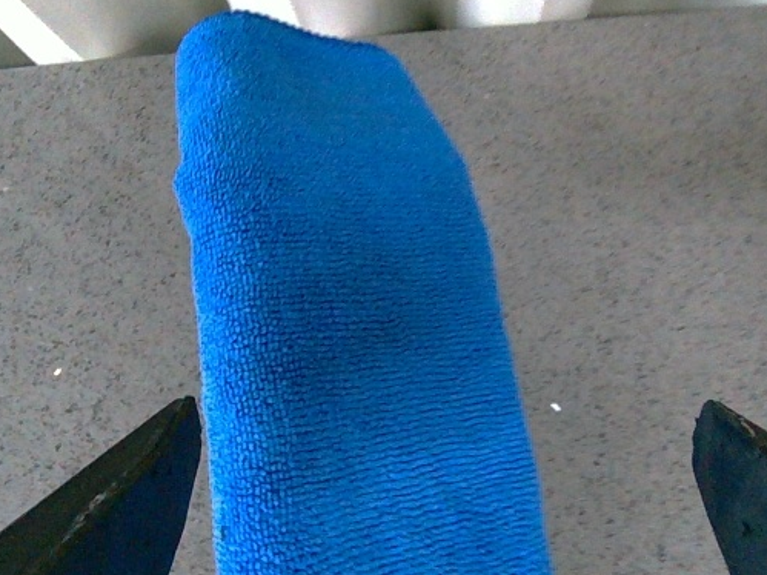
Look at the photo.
In a straight line, how far is the towel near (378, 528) from the fingertips? Tell me briefly. It's 2.7 inches.
